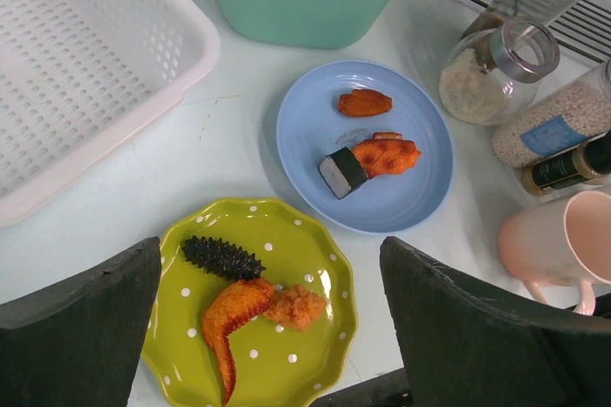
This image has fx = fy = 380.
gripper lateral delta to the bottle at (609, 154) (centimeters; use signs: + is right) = 32.7
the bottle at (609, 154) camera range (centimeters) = 36.0
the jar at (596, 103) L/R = right
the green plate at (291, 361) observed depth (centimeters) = 33.2
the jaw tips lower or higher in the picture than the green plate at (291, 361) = higher
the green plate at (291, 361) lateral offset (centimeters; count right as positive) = 1.7
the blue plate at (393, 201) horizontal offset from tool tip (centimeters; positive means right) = 12.9
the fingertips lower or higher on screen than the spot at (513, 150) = lower
